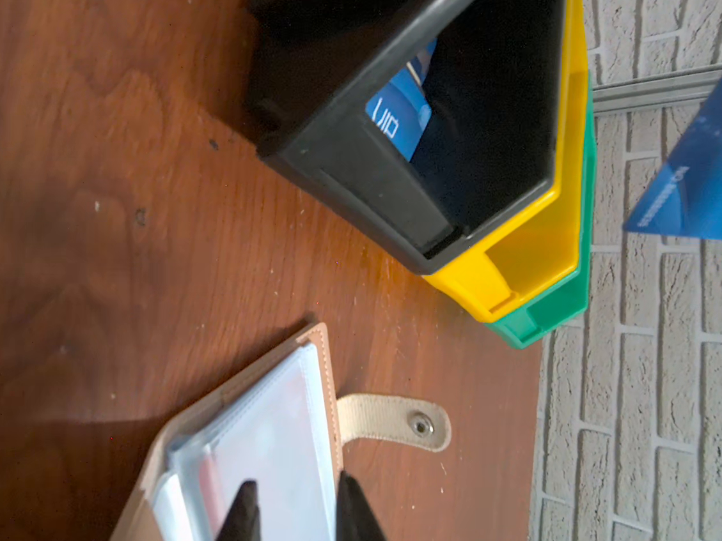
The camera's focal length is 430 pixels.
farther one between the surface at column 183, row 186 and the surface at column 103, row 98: The surface at column 183, row 186.
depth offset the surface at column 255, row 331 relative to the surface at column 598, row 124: -67.9 cm.
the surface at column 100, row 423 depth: 10.4 cm.
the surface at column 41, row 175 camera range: 8.9 cm.
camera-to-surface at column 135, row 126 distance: 10.8 cm.
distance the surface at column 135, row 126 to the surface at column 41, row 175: 2.8 cm.
